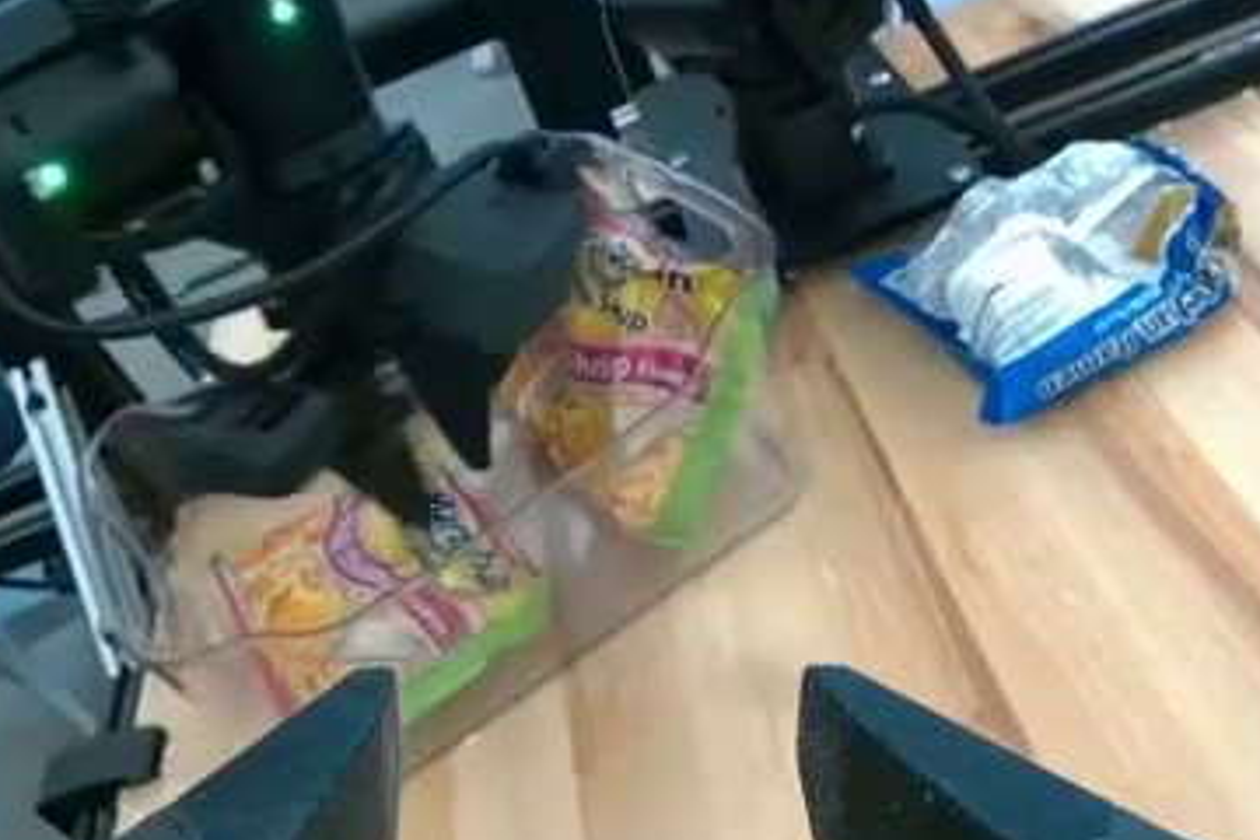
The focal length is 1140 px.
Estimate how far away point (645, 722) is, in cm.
39.2
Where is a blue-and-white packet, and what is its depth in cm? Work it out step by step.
Position in the image: (1069, 274)
Endpoints: (935, 337), (1217, 189)
Span in the image = sqrt((1217 - 935)^2 + (337 - 189)^2) = 318 px
Actual span ≈ 11.2 cm
Distance from the camera = focal length * actual span / span in the image = 1140 * 11.2 / 318 = 40.2 cm
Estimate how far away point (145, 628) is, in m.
0.528
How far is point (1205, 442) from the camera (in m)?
0.379
